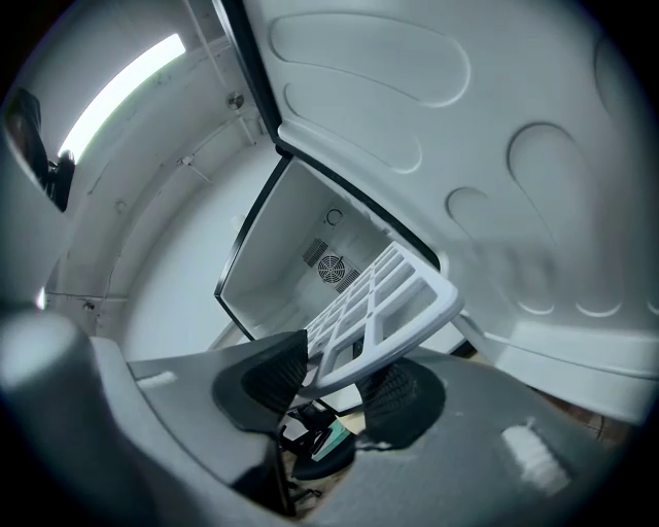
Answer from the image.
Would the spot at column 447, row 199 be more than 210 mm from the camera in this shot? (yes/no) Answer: no
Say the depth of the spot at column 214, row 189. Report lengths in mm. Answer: 1583 mm
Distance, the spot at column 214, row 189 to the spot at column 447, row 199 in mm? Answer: 2265 mm
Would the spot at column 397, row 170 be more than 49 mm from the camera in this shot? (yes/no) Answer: yes
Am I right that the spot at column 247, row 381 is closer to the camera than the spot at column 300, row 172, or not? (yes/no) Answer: yes
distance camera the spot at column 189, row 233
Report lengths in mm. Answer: 1469 mm
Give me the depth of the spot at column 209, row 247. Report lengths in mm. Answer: 1442 mm
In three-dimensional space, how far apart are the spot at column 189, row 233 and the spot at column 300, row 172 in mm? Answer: 2010 mm
